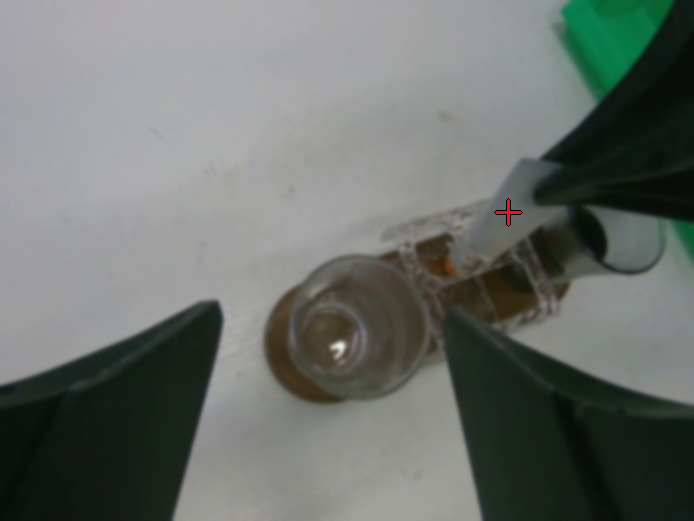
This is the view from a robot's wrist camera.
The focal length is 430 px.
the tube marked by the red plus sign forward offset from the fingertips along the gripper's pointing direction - 4.4 inches
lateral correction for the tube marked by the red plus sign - 4.1 inches to the right
